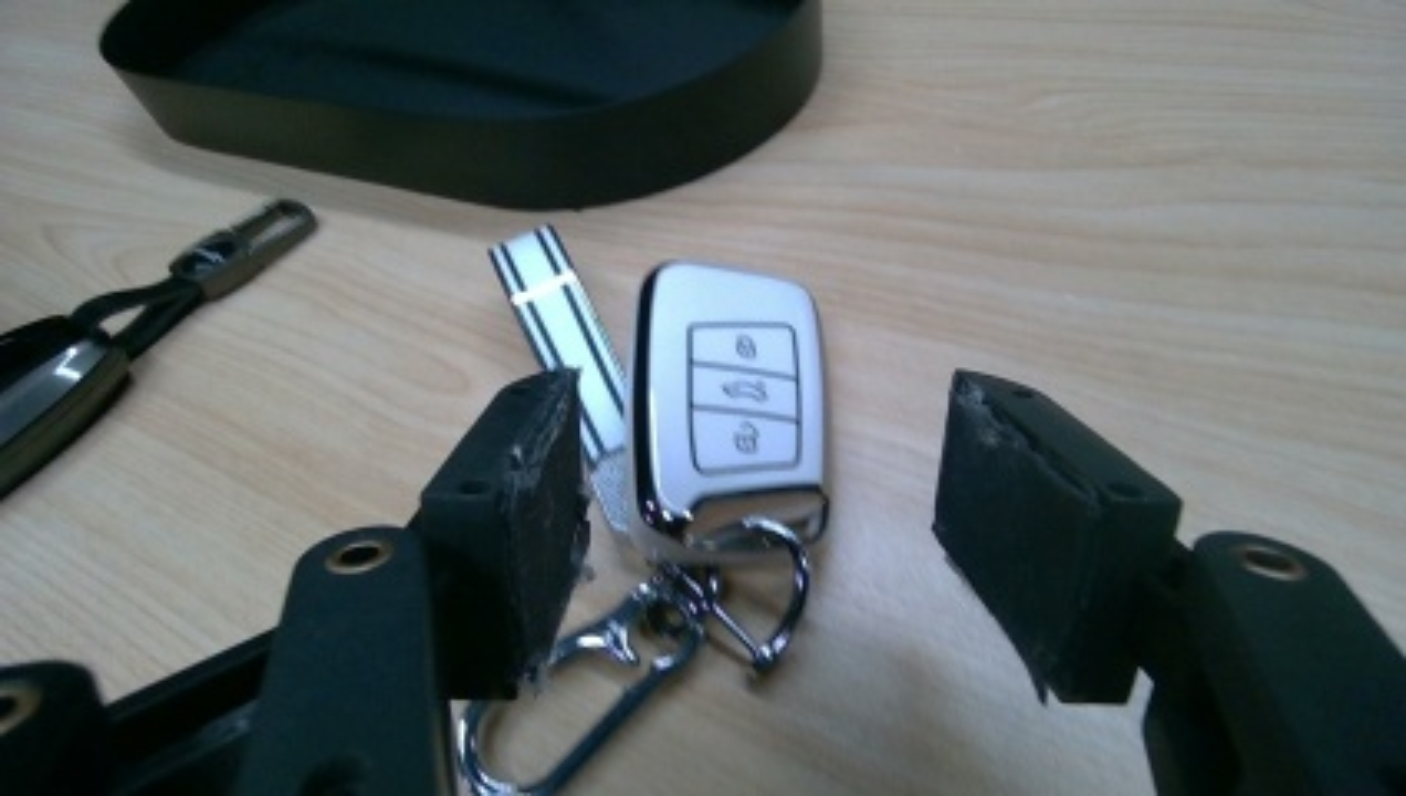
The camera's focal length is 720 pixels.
How wide is the silver key fob, so I know how far to open the claw? (in centimeters) Answer: ~3.6 cm.
